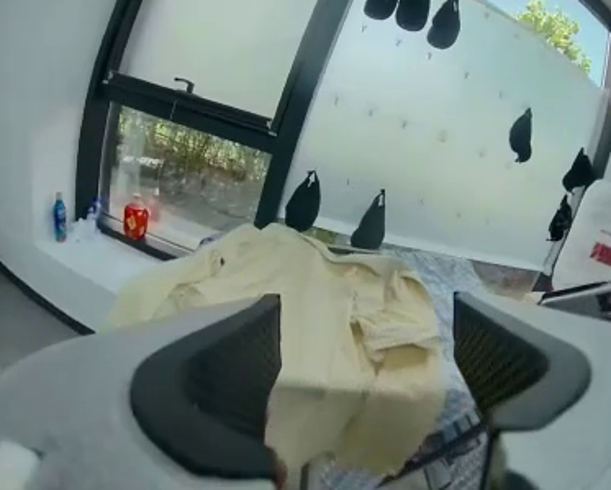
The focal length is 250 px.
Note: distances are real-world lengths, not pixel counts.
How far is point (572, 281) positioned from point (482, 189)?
1.945 ft

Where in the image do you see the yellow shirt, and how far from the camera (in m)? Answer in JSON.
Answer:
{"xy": [341, 335], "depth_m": 0.405}

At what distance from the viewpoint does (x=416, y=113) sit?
846mm

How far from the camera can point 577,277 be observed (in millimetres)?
529

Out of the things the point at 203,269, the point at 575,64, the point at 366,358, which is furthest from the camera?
the point at 575,64

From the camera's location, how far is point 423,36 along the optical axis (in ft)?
2.27

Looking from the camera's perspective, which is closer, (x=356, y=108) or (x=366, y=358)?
(x=366, y=358)

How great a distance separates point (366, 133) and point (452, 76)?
474mm

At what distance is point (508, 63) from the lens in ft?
2.20

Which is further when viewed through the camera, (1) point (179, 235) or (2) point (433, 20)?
(1) point (179, 235)

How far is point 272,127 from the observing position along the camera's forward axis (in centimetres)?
85.9

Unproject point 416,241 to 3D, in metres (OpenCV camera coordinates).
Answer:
(0.518, 0.002, 1.104)

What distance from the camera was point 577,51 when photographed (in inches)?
21.17

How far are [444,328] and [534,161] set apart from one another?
112.5 centimetres

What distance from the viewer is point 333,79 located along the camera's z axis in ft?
2.71

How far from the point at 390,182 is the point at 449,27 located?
748 millimetres

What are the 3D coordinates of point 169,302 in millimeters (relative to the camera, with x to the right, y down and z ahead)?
(-229, 102, 426)

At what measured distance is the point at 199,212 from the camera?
114.1 cm
